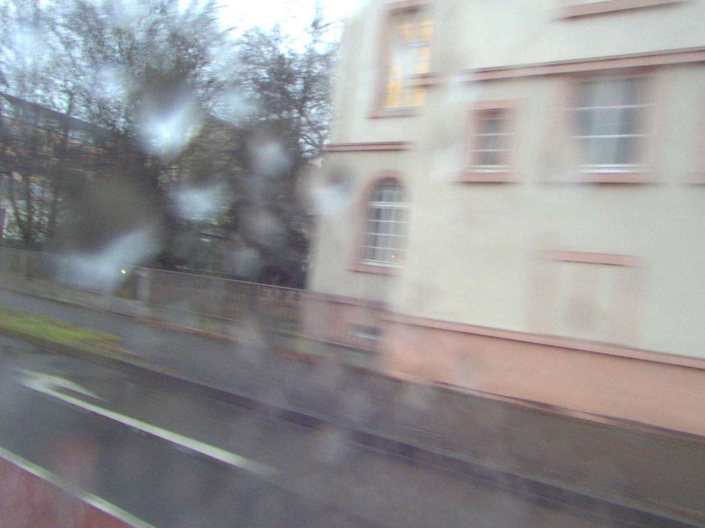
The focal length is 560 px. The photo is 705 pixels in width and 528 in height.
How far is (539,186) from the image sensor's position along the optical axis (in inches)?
322

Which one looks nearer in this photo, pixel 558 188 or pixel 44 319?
pixel 558 188

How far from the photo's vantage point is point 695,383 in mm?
6970

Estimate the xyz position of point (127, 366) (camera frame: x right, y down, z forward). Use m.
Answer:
(-3.27, 1.43, 7.92)

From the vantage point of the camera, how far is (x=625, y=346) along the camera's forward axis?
292 inches

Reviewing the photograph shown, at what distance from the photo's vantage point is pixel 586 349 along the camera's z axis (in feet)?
24.9

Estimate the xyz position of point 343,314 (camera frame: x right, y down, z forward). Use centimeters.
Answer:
(-23, 124, 1388)

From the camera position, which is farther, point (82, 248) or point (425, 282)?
point (82, 248)

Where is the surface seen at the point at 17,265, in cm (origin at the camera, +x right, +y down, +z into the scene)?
(-1042, 5, 1704)

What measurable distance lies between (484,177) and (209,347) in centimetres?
582

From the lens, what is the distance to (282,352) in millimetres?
10260

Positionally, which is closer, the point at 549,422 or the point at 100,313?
the point at 549,422

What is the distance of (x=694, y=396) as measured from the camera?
274 inches

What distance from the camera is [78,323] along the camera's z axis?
38.1 ft

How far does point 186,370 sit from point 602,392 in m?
5.81

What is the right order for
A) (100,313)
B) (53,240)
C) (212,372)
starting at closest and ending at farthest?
(212,372)
(100,313)
(53,240)

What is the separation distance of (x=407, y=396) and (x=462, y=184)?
324 centimetres

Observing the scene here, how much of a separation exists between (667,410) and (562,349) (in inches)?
56.3

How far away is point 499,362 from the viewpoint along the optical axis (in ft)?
27.0

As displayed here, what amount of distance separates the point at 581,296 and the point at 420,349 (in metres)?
2.49

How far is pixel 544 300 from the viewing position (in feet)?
26.2

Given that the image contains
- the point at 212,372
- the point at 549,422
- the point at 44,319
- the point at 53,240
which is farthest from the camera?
the point at 53,240

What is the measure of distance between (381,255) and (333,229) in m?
1.51
